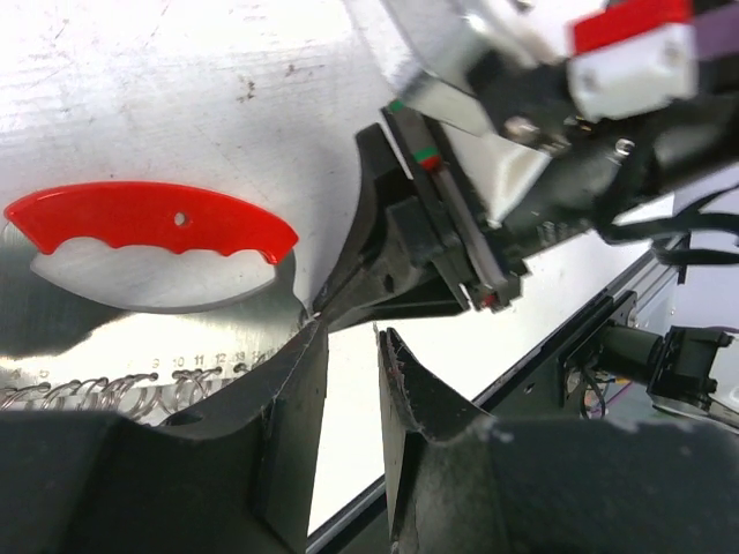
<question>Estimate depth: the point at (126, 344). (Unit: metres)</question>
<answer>0.194</answer>
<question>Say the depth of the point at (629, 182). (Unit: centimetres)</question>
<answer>14.3</answer>
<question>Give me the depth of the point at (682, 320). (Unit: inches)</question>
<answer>29.8</answer>
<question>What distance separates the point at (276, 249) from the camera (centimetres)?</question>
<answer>23.2</answer>
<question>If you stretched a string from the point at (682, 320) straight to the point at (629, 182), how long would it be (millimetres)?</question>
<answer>766</answer>
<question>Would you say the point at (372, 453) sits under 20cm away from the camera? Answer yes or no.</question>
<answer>no</answer>
